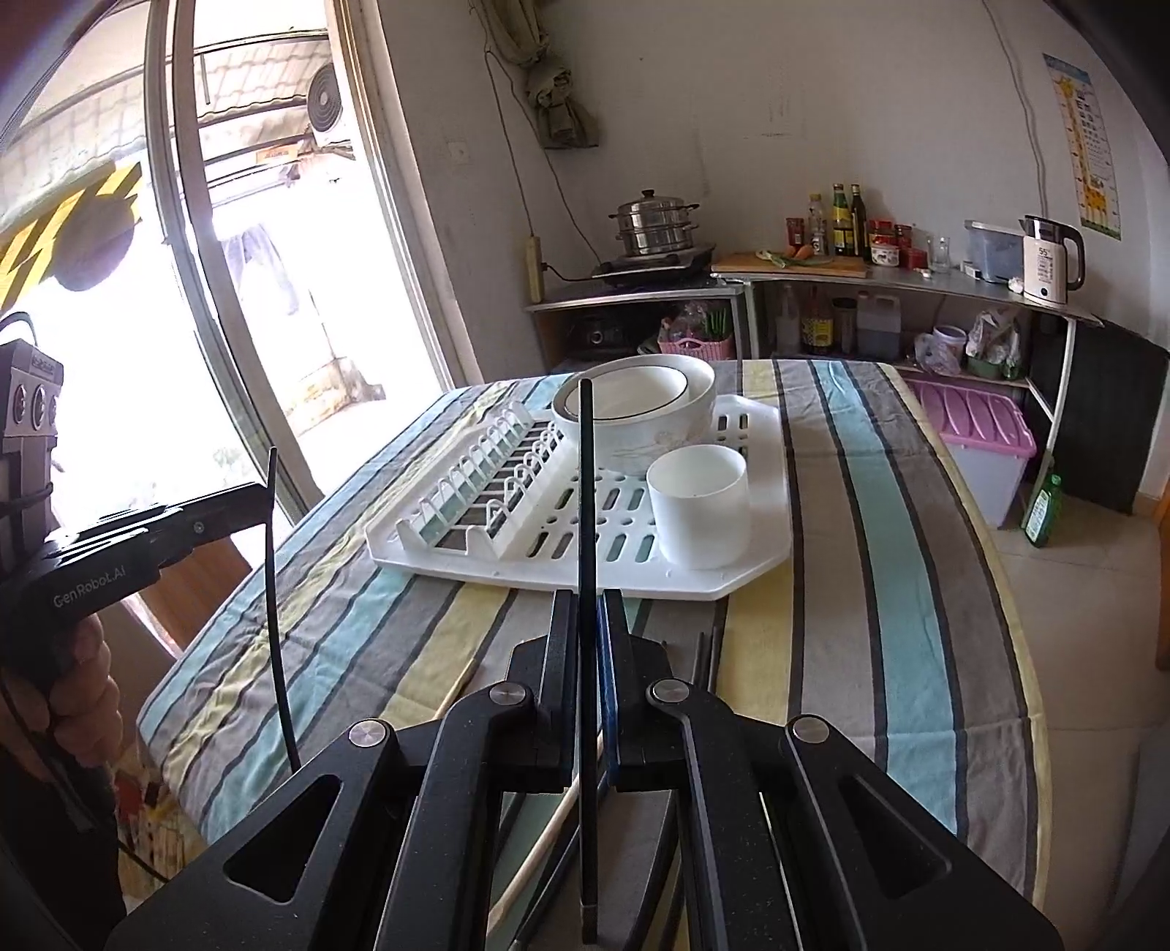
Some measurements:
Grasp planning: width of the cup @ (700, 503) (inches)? 2.5
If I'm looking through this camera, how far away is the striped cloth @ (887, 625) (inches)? 8.9
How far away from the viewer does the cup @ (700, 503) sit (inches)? 10.5
